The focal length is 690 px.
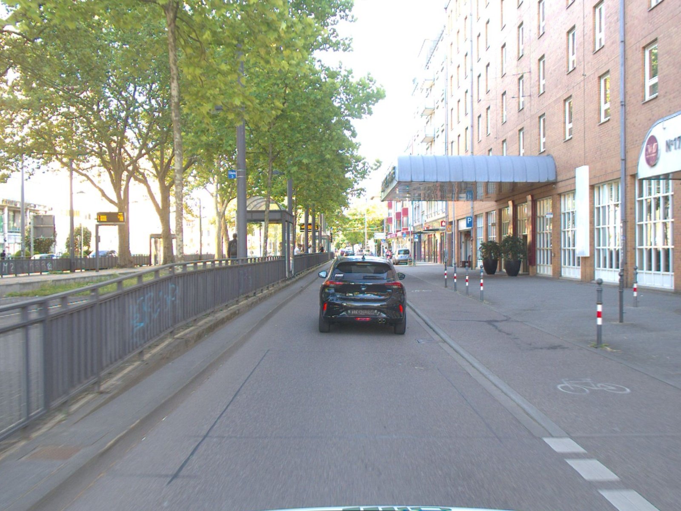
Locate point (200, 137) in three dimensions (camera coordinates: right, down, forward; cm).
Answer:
(-449, -360, 2222)

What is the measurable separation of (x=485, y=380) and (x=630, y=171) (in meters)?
17.7

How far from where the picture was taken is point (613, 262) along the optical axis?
84.5 ft

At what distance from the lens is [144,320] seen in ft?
26.0

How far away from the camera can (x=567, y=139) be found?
1183 inches

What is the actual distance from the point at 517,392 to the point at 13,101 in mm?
39289

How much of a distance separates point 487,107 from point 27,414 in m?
44.4

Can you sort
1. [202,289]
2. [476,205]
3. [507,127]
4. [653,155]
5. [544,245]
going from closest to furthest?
[202,289] → [653,155] → [544,245] → [507,127] → [476,205]

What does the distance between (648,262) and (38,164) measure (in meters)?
39.2

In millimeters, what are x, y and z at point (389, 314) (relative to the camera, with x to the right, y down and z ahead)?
(896, 1017, 12496)

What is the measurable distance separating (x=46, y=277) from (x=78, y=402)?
28769 millimetres

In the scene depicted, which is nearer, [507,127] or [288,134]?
[288,134]

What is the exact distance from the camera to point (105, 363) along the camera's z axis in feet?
22.0

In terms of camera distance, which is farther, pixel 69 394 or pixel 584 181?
pixel 584 181

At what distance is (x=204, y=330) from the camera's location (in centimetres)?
1049

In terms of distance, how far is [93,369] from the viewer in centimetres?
635

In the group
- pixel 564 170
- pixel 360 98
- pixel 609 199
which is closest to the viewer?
pixel 360 98

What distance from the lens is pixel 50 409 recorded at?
5.32 m

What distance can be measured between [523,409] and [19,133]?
4480 cm

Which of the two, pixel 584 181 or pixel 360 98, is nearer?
pixel 360 98

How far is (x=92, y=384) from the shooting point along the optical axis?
20.4ft

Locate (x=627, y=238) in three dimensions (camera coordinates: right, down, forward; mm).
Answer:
(10108, -578, 23962)

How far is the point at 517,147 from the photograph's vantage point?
126ft
